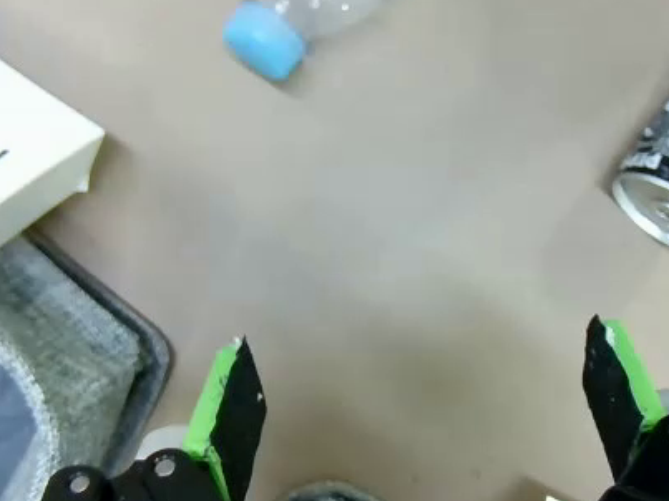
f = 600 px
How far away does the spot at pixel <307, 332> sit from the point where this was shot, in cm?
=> 25 centimeters
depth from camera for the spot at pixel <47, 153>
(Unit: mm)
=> 198 millimeters
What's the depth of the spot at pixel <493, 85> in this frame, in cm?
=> 26 centimeters
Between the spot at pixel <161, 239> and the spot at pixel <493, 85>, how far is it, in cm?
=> 16 centimeters
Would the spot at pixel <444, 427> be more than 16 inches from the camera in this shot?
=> No
